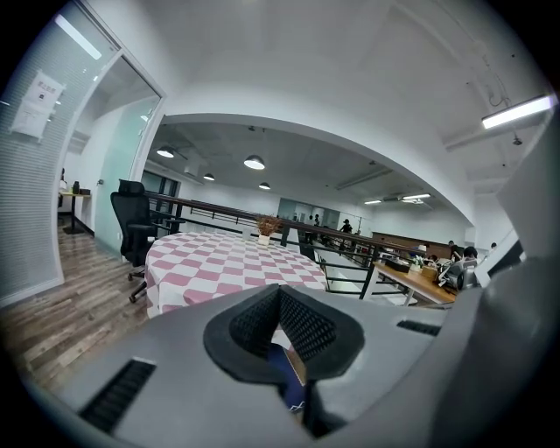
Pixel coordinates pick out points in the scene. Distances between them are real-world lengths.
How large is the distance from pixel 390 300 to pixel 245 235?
2.461m

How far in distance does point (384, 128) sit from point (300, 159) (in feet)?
10.534

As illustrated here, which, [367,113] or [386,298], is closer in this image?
[367,113]

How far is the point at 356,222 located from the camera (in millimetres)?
5965

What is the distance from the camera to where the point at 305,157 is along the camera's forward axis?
4.201 m

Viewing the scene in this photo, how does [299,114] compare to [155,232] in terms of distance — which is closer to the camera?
[299,114]

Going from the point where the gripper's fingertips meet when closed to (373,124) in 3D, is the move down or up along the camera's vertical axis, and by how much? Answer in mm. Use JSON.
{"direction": "up", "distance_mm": 1428}

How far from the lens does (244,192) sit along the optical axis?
5.773 meters

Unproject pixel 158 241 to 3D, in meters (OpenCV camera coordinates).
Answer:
(-0.631, 0.116, 0.554)

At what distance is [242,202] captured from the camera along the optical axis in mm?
5796

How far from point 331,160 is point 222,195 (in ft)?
15.471

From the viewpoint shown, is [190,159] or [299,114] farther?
[190,159]

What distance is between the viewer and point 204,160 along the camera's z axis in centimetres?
484.3

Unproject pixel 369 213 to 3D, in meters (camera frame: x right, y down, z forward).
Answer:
(4.754, -0.321, 6.034)

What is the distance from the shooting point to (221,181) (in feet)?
18.534

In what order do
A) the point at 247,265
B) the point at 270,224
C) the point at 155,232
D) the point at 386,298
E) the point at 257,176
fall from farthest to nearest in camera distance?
the point at 257,176 > the point at 155,232 > the point at 386,298 > the point at 270,224 > the point at 247,265

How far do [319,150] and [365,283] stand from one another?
146.88 inches

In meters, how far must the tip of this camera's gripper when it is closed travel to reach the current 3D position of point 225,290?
0.361

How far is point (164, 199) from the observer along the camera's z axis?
1.422 metres

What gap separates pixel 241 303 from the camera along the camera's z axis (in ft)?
0.236

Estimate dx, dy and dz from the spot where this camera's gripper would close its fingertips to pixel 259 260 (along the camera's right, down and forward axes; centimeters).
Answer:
(-11.2, 17.2, 60.4)

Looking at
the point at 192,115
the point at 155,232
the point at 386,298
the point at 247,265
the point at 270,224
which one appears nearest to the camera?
the point at 247,265

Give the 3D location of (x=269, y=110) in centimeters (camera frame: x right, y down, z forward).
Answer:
(-9.9, -135.0, 134.7)

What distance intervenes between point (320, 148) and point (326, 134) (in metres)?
2.510

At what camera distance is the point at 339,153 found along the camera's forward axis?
3.600 metres

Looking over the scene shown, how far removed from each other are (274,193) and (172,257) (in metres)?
5.560

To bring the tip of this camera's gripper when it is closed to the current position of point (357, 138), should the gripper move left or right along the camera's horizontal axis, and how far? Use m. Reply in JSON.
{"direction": "right", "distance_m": 1.023}
